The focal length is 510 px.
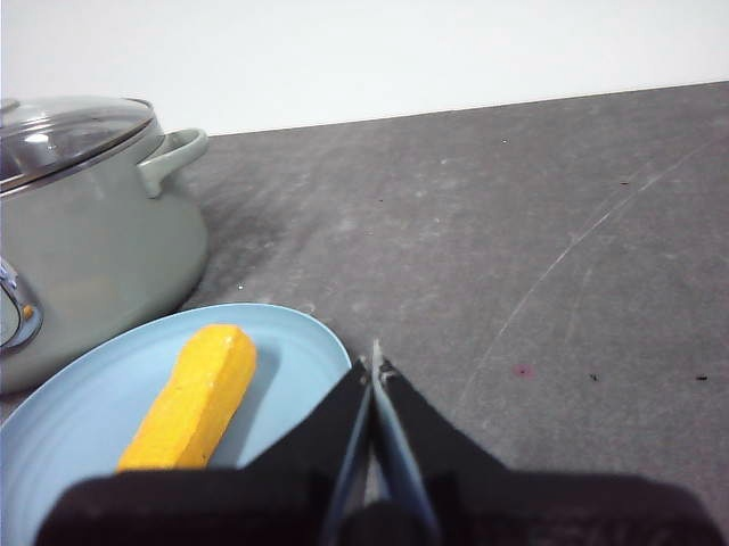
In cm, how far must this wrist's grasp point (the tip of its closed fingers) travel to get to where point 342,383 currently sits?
2.4

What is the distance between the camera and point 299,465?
0.078 meters

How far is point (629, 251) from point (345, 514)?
1.130ft

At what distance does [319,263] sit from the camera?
0.436 meters

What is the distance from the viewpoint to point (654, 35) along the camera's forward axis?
2.094 feet

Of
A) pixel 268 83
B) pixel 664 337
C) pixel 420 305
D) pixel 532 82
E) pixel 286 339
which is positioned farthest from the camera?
pixel 268 83

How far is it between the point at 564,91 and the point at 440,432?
0.710m

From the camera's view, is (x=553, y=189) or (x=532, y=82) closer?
(x=553, y=189)

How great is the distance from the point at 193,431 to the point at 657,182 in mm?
421

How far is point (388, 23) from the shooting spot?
2.287 feet

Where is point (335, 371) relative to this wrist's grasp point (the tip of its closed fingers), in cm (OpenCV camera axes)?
(-2.2, 3.3, 16.5)

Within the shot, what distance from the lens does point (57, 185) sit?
11.73 inches

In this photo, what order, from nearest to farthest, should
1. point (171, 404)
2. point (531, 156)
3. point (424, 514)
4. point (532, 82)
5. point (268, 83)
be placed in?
point (424, 514)
point (171, 404)
point (531, 156)
point (532, 82)
point (268, 83)

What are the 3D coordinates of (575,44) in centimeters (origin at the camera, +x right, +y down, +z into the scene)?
(26.0, -29.2, 66.5)

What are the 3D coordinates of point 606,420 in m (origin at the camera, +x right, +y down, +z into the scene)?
(0.115, 0.074, 0.256)

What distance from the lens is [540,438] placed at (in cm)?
25.3

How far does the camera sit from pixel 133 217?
1.113 ft

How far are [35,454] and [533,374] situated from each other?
28.2 cm

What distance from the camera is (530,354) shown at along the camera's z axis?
0.303 metres

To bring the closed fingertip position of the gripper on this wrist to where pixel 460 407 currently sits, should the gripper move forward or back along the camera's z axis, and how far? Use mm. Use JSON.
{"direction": "forward", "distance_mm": 144}

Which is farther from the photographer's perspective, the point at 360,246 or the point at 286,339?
the point at 360,246

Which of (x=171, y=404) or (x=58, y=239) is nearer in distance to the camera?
(x=171, y=404)

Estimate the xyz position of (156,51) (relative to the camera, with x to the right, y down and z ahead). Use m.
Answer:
(-0.326, -0.331, 0.776)

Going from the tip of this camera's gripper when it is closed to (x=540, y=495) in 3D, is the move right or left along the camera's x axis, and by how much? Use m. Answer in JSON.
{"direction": "right", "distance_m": 0.018}

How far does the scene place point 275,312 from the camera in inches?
13.59

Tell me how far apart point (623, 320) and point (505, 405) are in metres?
0.100
